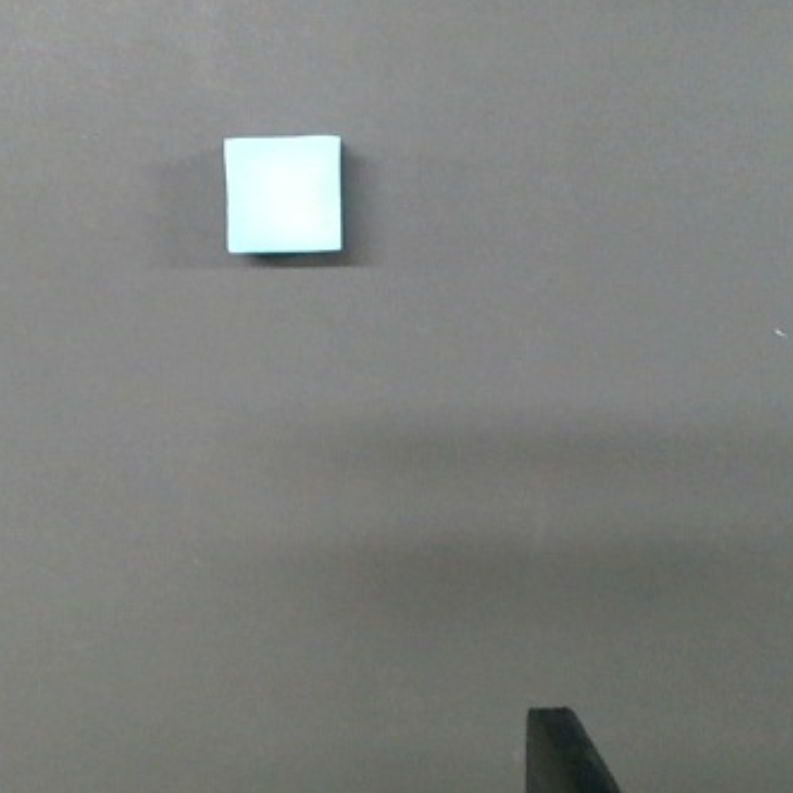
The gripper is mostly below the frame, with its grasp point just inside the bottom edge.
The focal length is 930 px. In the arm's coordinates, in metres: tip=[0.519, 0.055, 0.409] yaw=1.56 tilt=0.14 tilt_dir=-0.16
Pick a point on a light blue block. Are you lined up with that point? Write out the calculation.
Light blue block: at (282, 179)
Going straight down, the gripper lands at: (316, 374)
Offset right in the image ≈ -0.015 m
Offset up in the image ≈ 0.115 m
Image right, in the arm's axes = (cos(yaw), sin(yaw)) = (cos(1.56), sin(1.56)) = (0.011, 1.000)
Image up, in the arm's axes = (-sin(yaw), cos(yaw)) = (-1.000, 0.011)
Move = offset right × image right + offset up × image up = -0.015 × (0.011, 1.000) + 0.115 × (-1.000, 0.011) = (-0.115, -0.014) m
New position = tip + move = (0.519, 0.055) + (-0.115, -0.014) = (0.404, 0.041) m
Distance to move = √((-0.115)² + (-0.014)²) = 0.116 m
Lined up (within 0.02 m)? 0.116 ≥ 0.02, so no
